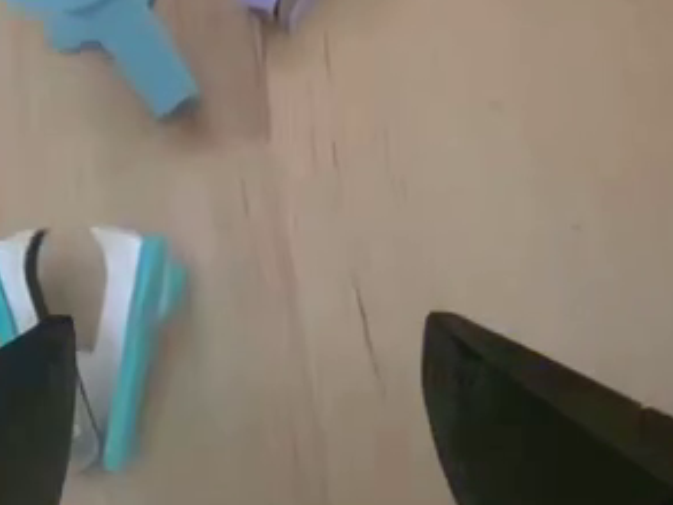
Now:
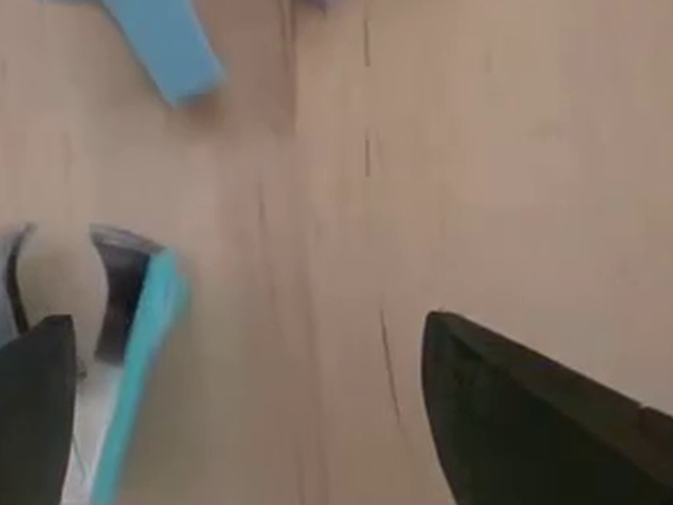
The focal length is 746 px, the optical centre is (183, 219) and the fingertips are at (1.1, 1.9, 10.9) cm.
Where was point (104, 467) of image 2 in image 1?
[116, 434]
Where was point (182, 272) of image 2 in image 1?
[179, 263]
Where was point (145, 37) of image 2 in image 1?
[128, 63]
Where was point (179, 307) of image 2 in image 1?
[177, 294]
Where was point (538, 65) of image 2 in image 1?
[482, 57]
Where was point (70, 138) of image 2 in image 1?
[80, 159]
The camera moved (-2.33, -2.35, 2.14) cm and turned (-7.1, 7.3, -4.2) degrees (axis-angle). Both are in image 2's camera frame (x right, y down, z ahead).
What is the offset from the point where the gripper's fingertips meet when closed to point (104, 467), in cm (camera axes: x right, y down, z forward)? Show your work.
Same point in image 1: (116, 434)
Lens distortion: small
Corrected for the turn = (116, 434) rotated by (7.1, -7.3, 4.2) degrees = (9, 331)
Disparity in y = 331 - 467 = -136 px
Pixels from centre = 331 - 219 = 112 px
Depth = (focal length * move down - pixels from centre * move ahead) / disparity = (746 * (-2.35) - 112 * 2.14) / (-136) = (-1753.1 - 239.68) / (-136) = -1992.78 / (-136) = 14.7 cm
Right of the camera = (x - centre x) * depth / focal length = (104 - 183) * 14.7 / 746 = -1.6 cm
Down from the camera = (y - centre y) * depth / focal length = (467 - 219) * 14.7 / 746 = 4.9 cm
From the fingertips = (right, down, depth) - fingertips = (-1.6, 4.9, 14.7) - (1.1, 1.9, 10.9) = (-2.7, 3.0, 3.8) cm
If I closed now, would that point be between the fingertips? no
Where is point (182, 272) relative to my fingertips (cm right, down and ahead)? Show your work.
Same point in image 1: (179, 263)
Lens distortion: small
Corrected for the turn = (179, 263) rotated by (7.1, -7.3, 4.2) degrees = (83, 166)
Disparity in y = 166 - 272 = -106 px
Pixels from centre = 166 - 219 = -53 px
Depth = (focal length * move down - pixels from centre * move ahead) / disparity = (746 * (-2.35) - (-53) * 2.14) / (-106) = (-1753.1 - (-113.42)) / (-106) = -1639.68 / (-106) = 15.5 cm
Right of the camera = (x - centre x) * depth / focal length = (182 - 183) * 15.5 / 746 = 0.0 cm
Down from the camera = (y - centre y) * depth / focal length = (272 - 219) * 15.5 / 746 = 1.1 cm
From the fingertips = (right, down, depth) - fingertips = (0.0, 1.1, 15.5) - (1.1, 1.9, 10.9) = (-1.1, -0.8, 4.6) cm
If I closed now, would that point be between the fingertips? no
